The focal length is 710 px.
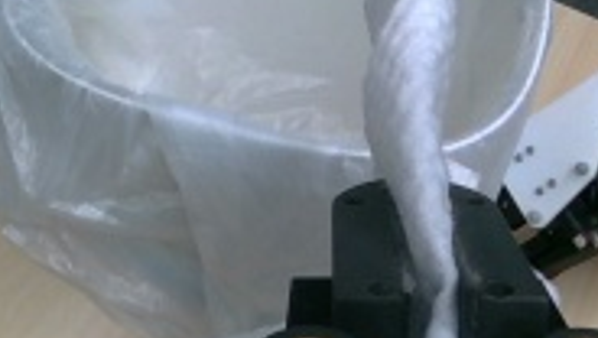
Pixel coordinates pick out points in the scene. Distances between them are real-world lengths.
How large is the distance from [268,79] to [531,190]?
157 millimetres

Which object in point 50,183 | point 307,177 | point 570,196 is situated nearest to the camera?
point 307,177

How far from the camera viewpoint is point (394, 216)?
102mm

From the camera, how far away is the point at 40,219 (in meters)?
0.271

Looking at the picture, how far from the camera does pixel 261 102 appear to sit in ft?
1.319

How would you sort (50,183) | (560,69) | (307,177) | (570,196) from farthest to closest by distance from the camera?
(560,69), (570,196), (50,183), (307,177)

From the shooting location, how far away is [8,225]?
0.964 ft

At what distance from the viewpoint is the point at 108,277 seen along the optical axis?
11.90 inches

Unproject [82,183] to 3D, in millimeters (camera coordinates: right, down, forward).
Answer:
(-76, 5, 254)

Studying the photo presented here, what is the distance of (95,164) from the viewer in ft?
0.818

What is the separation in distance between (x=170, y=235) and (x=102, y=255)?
0.133ft

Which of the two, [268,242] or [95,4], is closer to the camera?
[268,242]

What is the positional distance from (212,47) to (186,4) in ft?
0.089

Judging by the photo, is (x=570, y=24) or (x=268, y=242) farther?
(x=570, y=24)

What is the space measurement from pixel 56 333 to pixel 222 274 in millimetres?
224

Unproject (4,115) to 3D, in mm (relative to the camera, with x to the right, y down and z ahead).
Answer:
(-104, -19, 256)

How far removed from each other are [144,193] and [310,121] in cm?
16.5

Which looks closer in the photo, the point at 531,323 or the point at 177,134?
the point at 531,323

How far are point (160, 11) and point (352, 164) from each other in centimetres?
18.9

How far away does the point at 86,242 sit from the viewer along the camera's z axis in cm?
28.7

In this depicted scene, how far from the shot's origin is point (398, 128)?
3.86 inches

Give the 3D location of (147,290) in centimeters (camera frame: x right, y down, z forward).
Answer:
(-6.4, 5.2, 30.4)

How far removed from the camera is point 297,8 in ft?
1.271
